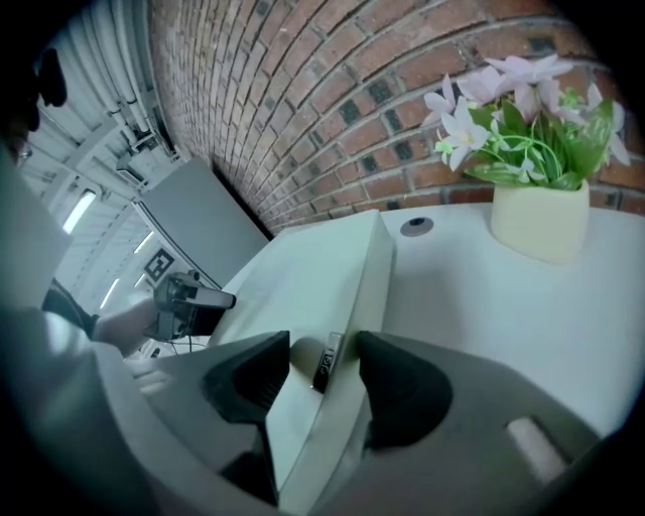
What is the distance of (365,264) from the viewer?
0.376 feet

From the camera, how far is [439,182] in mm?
233

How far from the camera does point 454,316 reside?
11.8cm

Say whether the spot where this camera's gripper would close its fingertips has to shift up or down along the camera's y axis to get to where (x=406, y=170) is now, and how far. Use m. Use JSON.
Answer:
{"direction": "up", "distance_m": 0.226}

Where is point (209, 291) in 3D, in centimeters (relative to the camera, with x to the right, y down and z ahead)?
(-17.4, 5.5, 20.2)

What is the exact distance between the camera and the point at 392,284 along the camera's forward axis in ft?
0.632

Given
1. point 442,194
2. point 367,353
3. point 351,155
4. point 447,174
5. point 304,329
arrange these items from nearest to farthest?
point 367,353 → point 304,329 → point 447,174 → point 442,194 → point 351,155

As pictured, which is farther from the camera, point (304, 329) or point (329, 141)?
point (329, 141)

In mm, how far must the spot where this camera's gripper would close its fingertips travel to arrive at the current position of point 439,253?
192

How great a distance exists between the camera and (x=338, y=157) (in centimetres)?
34.3

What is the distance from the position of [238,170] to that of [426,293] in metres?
1.000

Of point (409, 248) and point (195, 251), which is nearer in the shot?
point (409, 248)

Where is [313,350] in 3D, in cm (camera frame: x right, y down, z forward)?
(-0.5, 6.5, 9.6)

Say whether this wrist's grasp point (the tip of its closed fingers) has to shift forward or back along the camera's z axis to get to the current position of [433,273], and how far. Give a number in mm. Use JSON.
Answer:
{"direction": "forward", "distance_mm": 59}

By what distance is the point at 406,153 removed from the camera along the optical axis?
23.7cm

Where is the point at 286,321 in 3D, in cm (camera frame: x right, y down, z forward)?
(-2.8, 5.3, 11.6)

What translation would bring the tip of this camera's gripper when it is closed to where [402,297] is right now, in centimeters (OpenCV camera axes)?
(10.6, -0.2, 6.4)

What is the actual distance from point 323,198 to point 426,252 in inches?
15.25

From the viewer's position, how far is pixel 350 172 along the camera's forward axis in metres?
0.358

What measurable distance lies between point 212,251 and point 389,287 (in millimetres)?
1073

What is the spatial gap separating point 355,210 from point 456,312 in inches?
15.07

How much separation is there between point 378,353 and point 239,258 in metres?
1.109

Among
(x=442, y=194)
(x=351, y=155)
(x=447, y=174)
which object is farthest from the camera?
(x=351, y=155)

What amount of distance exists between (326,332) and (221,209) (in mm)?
1121

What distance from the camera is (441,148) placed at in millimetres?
108

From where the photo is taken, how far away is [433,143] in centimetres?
19.1

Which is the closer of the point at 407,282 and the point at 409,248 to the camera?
the point at 407,282
